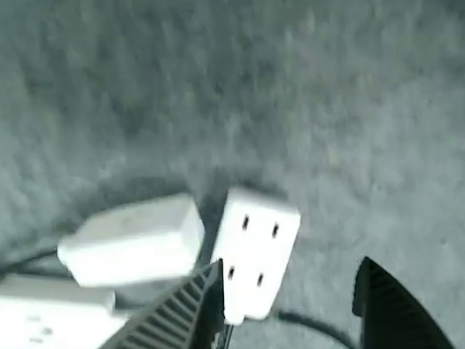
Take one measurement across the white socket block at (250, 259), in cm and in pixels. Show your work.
Physical span ≈ 3.0 cm
Opposite edges: (214, 250), (285, 268)
Span in pixels = √((285 - 214)² + (268 - 250)²) = 73 px
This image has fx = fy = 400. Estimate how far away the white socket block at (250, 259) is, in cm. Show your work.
Depth = focal length × physical span / span in pixels = 400 × 3.0 / 73 = 16.4 cm
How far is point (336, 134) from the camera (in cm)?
16.4
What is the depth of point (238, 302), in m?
0.167
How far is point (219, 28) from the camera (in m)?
0.148
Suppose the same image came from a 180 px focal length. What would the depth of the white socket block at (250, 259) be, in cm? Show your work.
Depth = focal length × physical span / span in pixels = 180 × 3.0 / 73 = 7.4 cm
